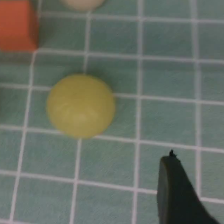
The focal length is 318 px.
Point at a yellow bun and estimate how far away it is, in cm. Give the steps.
Pixel: (80, 105)
Edge pixels: (48, 95), (114, 117)
Apparent span = sqrt((114 - 48)^2 + (117 - 95)^2) = 70 px
Actual span ≈ 5.5 cm
Depth = focal length * actual span / apparent span = 318 * 5.5 / 70 = 25.0 cm
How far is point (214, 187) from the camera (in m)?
0.253
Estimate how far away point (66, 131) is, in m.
0.253
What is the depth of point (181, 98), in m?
0.275
